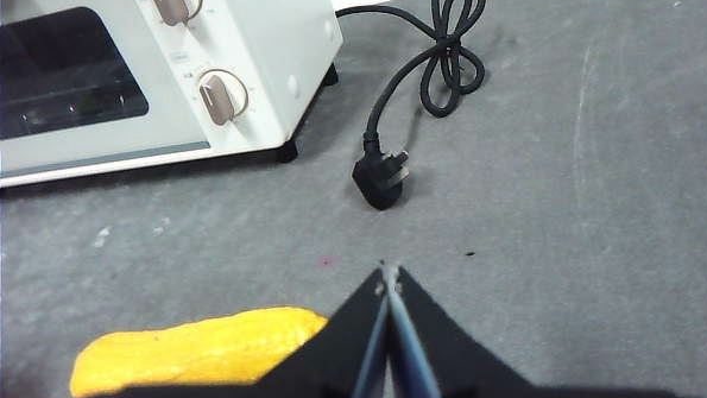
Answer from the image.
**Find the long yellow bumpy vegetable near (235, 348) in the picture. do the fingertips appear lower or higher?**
higher

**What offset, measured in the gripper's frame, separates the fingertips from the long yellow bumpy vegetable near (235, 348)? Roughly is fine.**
7cm to the left, then 9cm down, then 9cm forward

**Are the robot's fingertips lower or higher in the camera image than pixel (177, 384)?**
higher

